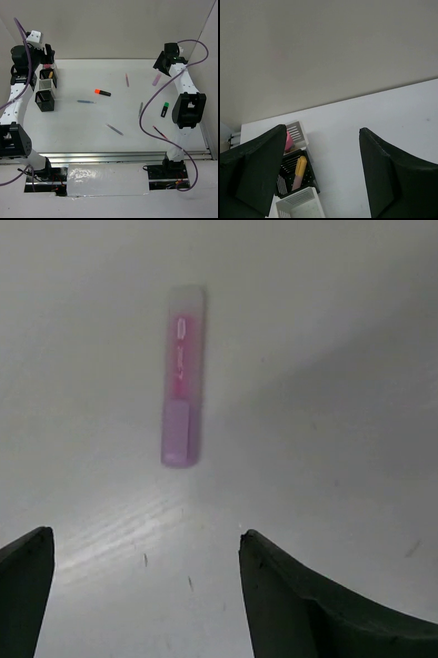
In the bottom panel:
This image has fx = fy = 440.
Moving straight along its axis, the tool tip reaches the level of the pink marker seen at [180, 375] after 16.8 cm.
The TCP must translate sideways to align with the pink marker seen at [180, 375], by 1.7 cm right.
